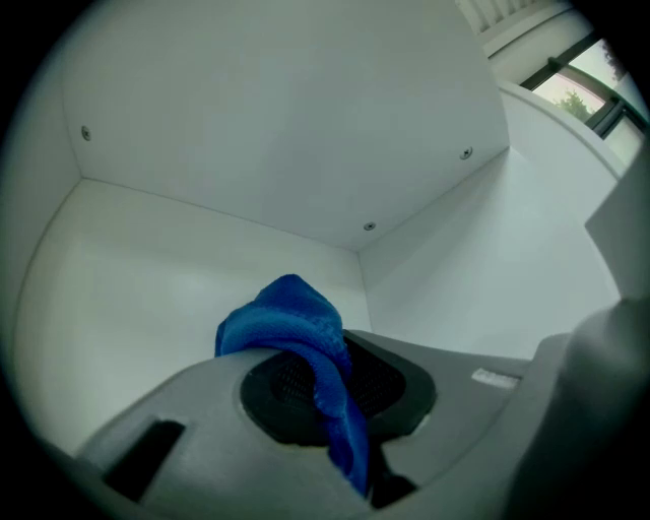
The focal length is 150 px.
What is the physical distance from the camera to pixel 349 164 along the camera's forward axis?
4.38 inches

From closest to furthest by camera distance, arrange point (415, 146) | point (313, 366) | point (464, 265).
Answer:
point (313, 366) < point (415, 146) < point (464, 265)

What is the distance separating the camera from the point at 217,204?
4.88 inches

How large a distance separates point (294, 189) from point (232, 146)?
0.060 metres

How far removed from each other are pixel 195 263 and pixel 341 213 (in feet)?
0.481

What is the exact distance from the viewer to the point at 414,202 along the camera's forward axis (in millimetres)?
153

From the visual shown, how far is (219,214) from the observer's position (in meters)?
0.132

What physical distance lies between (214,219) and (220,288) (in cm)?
6.9

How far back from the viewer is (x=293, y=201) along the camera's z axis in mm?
137

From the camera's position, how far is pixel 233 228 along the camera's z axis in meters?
0.137

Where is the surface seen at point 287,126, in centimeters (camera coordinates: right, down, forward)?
(-2.7, -8.7, 8.1)

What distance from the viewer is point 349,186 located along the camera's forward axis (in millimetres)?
130

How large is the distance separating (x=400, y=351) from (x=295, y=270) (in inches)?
4.92

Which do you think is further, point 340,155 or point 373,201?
point 373,201

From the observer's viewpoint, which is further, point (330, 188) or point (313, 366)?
point (330, 188)

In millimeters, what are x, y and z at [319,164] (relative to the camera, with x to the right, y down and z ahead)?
(-7, -74, 108)

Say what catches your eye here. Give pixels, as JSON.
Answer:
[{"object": "cloth", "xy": [289, 320]}]

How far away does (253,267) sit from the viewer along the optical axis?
136mm
